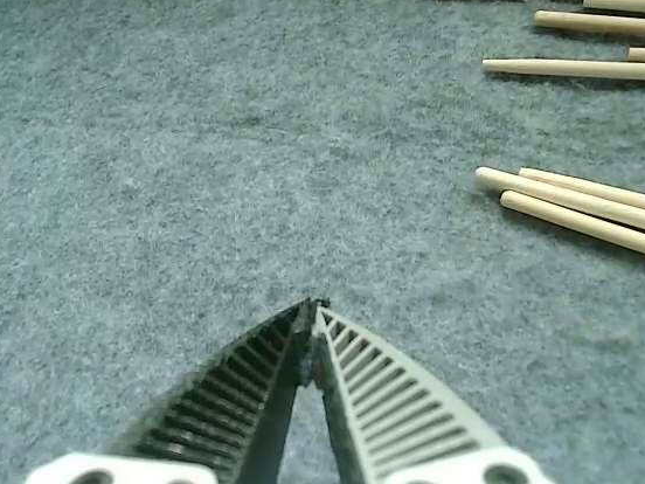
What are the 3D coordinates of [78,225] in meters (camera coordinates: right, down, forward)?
(-0.101, -0.007, 0.221)

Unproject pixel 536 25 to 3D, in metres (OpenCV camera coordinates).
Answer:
(0.083, -0.084, 0.203)

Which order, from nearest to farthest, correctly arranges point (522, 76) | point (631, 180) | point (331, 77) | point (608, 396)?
1. point (608, 396)
2. point (631, 180)
3. point (522, 76)
4. point (331, 77)

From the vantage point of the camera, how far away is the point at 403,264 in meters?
0.177

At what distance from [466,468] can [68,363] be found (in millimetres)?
165

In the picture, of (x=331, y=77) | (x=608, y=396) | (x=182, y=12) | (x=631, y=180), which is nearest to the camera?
(x=608, y=396)

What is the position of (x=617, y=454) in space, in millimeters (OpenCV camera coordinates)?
(79, 56, 141)

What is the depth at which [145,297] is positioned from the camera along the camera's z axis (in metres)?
0.198

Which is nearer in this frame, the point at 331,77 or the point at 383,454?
the point at 383,454

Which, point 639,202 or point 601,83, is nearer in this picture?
point 639,202

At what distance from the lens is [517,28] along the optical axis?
205 mm

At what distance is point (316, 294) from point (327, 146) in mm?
60

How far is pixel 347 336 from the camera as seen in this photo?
0.380 feet

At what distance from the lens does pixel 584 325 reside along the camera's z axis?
0.155 meters

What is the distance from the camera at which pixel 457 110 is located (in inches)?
7.74

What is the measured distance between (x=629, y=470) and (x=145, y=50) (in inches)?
10.01

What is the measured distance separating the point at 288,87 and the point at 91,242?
10.3 cm

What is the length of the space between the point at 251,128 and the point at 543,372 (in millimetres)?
143

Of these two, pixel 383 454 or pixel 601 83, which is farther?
pixel 601 83

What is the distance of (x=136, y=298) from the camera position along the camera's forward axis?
19.9 cm

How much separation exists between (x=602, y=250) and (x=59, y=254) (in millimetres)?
201

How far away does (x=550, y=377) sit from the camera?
0.152 m

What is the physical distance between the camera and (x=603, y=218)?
16.4 centimetres
